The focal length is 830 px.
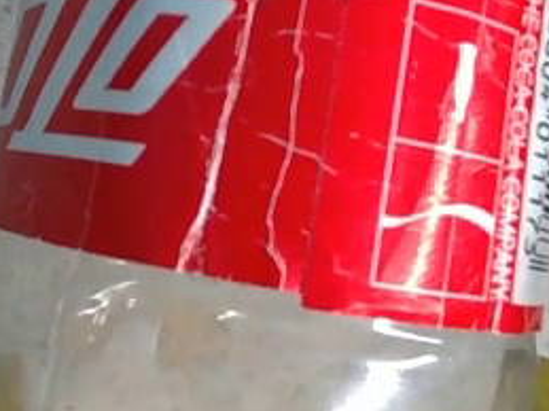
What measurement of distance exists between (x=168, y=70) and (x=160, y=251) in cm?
1.3

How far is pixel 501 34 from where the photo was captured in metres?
0.065

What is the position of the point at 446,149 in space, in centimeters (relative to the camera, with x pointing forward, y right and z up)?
(6.3, 1.3, 0.4)

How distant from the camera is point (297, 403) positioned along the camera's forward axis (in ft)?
0.206

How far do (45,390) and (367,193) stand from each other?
29 millimetres

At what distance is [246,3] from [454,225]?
2.3 centimetres

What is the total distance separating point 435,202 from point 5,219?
0.035 m

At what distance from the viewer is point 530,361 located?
2.93 inches

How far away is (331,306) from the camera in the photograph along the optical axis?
0.062 m

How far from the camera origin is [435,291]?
0.211ft

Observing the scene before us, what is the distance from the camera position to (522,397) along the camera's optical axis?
0.073 meters

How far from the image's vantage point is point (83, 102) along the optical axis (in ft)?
0.210

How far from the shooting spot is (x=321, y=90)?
6.0 cm

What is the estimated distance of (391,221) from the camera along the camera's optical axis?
6.2 centimetres

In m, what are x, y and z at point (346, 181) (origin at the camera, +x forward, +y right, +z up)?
(0.061, 0.005, 0.002)

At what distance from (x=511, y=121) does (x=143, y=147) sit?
2.9cm

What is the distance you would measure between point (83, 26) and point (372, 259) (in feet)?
0.095

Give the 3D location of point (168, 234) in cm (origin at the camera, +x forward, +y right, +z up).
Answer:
(6.1, -0.8, -0.2)
